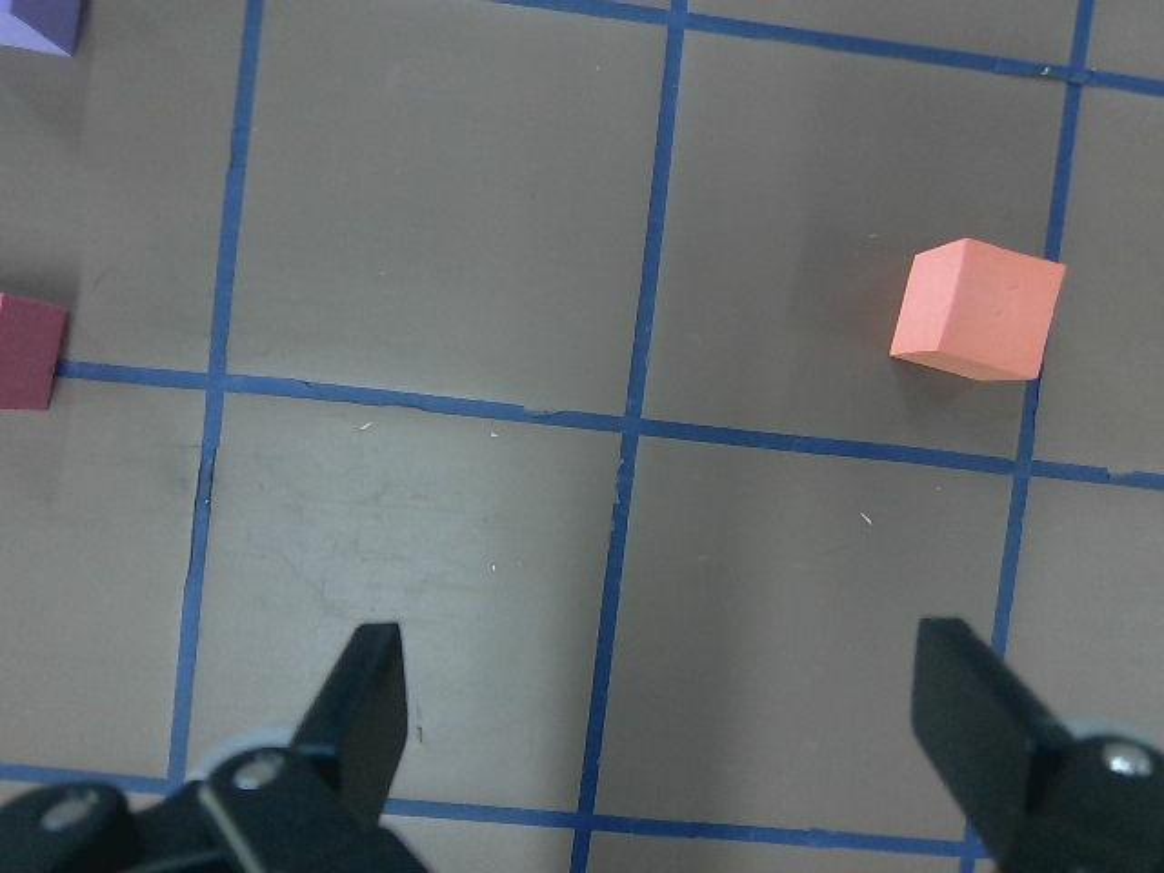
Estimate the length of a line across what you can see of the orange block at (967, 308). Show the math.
Real span ≈ 7.9 cm
Opposite edges: (905, 292), (1048, 329)
Span in pixels = √((1048 - 905)² + (329 - 292)²) = 148 px
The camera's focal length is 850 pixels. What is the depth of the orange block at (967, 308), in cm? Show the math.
Distance from the camera = focal length · real span / span in pixels = 850 · 7.9 / 148 = 45.4 cm
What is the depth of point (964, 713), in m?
0.123
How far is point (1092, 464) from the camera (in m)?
0.519
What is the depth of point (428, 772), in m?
0.501
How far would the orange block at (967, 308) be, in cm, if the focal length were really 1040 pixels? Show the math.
Distance from the camera = focal length · real span / span in pixels = 1040 · 7.9 / 148 = 55.5 cm
